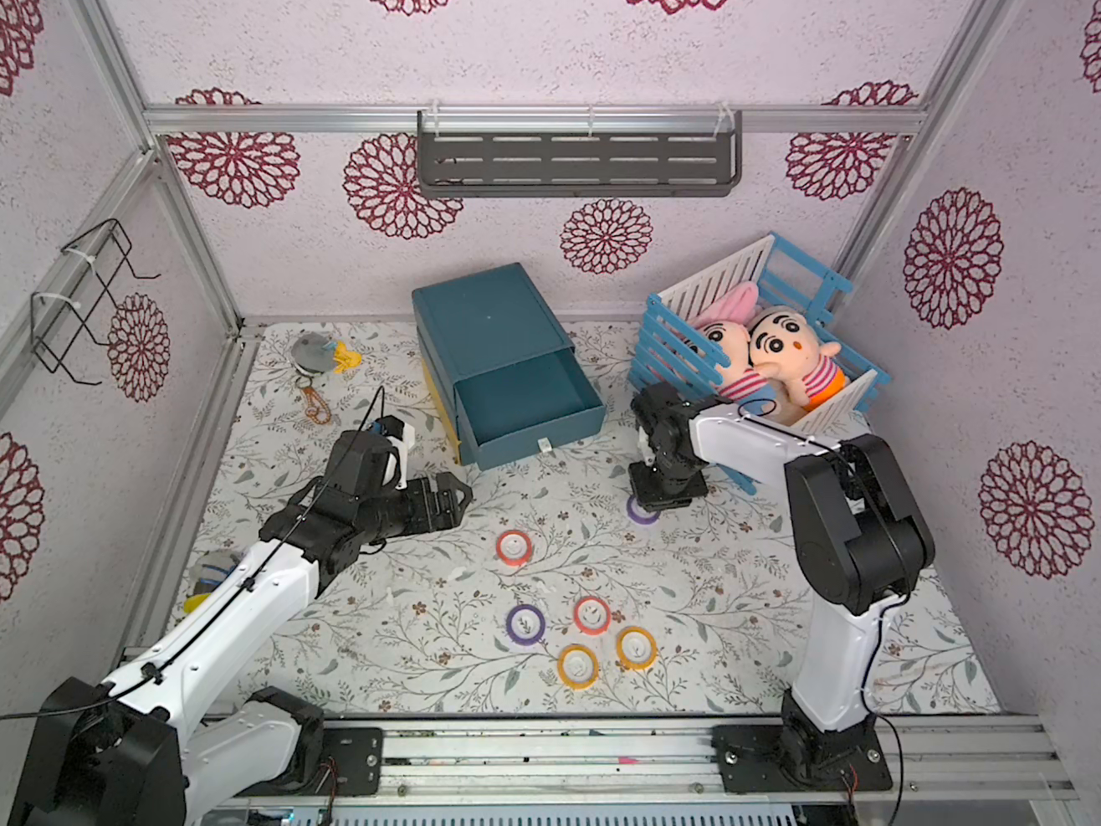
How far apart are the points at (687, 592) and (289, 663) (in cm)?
56.1
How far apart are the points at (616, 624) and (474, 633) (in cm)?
19.6
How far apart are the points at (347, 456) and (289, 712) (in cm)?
27.7
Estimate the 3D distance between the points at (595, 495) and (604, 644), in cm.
23.1
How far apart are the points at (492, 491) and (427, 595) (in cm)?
19.1
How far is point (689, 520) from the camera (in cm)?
97.1
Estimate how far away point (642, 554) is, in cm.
93.0
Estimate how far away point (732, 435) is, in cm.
66.1
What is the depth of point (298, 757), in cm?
65.6
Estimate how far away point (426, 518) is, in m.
0.734
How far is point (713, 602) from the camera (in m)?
0.887
